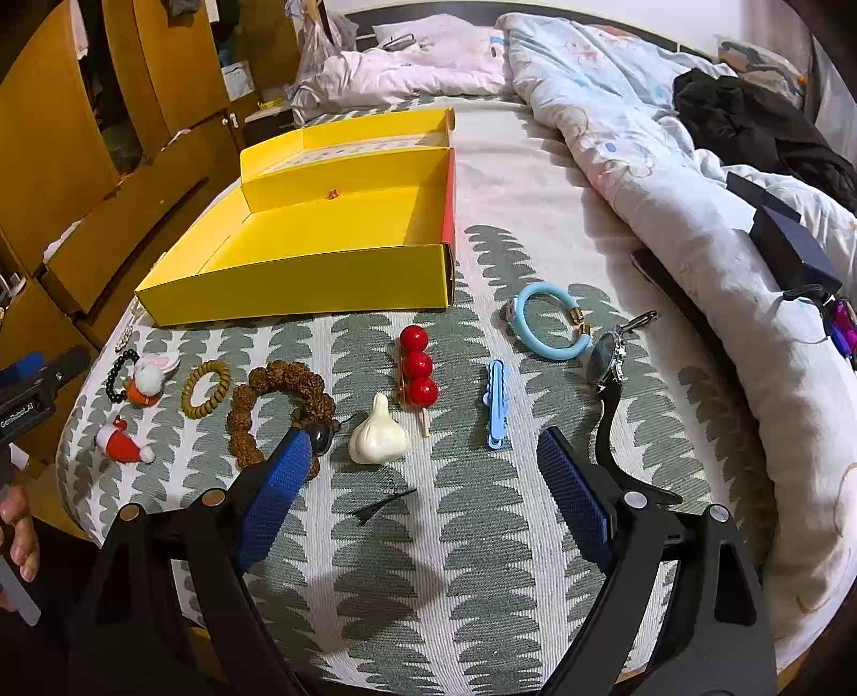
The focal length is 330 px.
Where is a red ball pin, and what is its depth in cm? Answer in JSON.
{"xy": [418, 367], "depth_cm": 20.8}
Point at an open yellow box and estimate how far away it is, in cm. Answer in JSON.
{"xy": [300, 289], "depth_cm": 24.1}
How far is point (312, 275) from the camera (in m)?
0.23
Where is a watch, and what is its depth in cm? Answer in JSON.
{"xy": [608, 364], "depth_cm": 18.2}
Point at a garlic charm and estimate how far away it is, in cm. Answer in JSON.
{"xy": [378, 437], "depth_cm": 16.9}
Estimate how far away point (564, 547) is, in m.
0.14
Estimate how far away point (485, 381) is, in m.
0.21
